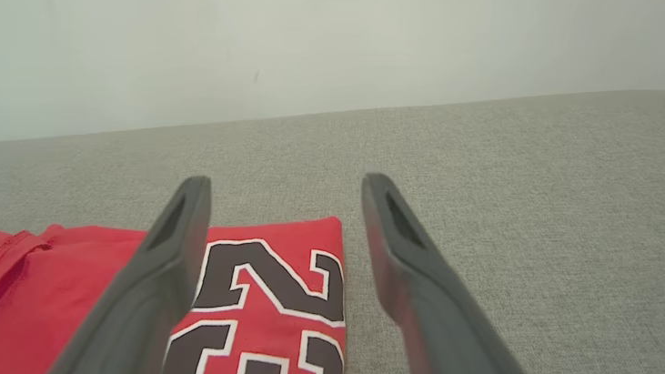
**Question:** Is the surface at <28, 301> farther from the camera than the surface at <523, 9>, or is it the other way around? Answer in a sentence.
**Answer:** Depth comparison of the surface at <28, 301> and the surface at <523, 9>: the farther is the surface at <523, 9>.

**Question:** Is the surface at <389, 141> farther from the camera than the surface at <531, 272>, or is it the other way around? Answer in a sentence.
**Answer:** Depth comparison of the surface at <389, 141> and the surface at <531, 272>: the farther is the surface at <389, 141>.

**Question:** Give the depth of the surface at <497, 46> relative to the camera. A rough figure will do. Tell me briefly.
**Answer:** The surface at <497, 46> is at a depth of 58 centimeters.

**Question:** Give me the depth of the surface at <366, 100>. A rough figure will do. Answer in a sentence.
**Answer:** Measured from the camera, the surface at <366, 100> is 62 centimeters away.

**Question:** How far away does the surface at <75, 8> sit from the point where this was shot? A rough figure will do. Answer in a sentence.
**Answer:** Seen from the camera, the surface at <75, 8> lies at a depth of 57 centimeters.

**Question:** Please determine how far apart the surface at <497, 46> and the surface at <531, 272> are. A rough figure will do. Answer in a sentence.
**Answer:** The surface at <497, 46> and the surface at <531, 272> sit about 41 centimeters from each other.

